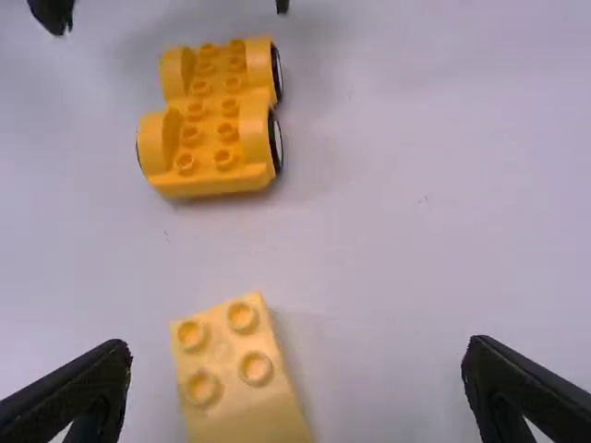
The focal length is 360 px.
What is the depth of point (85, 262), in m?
0.159
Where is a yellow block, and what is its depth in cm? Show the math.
Pixel: (242, 393)
Endpoints: (180, 402), (285, 366)
Size in pixels = sqrt((285 - 180)^2 + (402 - 366)^2) = 111 px
Real size ≈ 3.2 cm
Depth = focal length * real size / size in pixels = 360 * 3.2 / 111 = 10.4 cm
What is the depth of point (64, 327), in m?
0.144
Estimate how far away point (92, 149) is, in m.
0.197
